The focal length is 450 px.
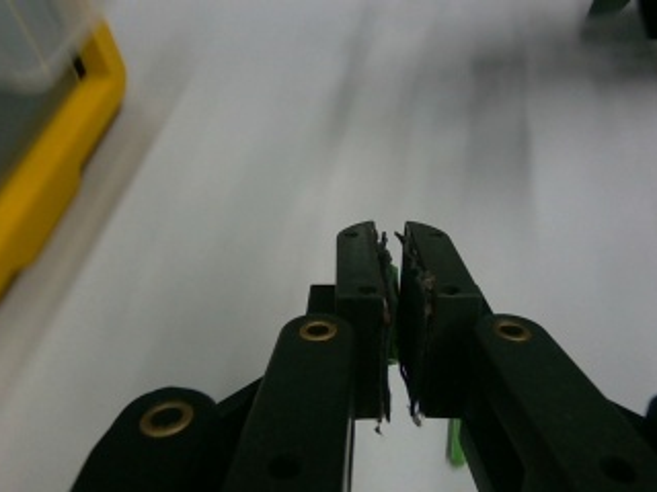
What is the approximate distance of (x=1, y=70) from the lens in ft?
0.639

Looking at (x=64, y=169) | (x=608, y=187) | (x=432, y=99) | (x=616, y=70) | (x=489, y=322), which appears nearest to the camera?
(x=489, y=322)

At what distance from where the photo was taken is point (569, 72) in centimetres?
31.2

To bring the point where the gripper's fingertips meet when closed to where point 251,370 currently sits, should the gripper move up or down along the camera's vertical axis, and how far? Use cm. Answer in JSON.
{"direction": "down", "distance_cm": 4.7}

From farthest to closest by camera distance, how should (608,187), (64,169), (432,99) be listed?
(432,99) > (608,187) > (64,169)

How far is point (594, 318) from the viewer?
0.687 ft

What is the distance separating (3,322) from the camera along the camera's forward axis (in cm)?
20.0

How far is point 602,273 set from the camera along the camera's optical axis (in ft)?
0.731

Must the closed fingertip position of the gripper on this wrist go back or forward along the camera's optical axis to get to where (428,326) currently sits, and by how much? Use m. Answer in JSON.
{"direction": "back", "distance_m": 0.036}

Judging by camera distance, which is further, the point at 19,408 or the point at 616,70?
the point at 616,70

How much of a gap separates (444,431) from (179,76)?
0.263m

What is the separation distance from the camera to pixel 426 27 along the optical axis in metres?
0.334

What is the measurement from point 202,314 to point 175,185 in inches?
3.15

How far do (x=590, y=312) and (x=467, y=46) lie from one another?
21.5 centimetres

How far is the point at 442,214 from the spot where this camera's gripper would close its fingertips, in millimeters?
140

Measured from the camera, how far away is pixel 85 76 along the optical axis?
0.816ft

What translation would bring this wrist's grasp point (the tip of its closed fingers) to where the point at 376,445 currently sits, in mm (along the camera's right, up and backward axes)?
(5, -73, -64)

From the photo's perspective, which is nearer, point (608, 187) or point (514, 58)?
point (608, 187)

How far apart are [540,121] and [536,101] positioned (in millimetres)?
20

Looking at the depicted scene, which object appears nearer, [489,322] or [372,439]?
[489,322]

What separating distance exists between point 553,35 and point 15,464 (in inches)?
16.39

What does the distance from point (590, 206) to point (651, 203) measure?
38mm

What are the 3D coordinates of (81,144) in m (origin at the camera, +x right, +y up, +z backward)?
(-0.128, 0.053, -0.234)

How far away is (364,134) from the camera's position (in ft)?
0.891

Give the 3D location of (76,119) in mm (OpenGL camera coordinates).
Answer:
(-131, 66, -235)

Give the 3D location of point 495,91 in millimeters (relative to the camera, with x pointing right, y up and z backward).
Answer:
(114, 106, -298)

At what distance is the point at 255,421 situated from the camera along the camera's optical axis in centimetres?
5.4
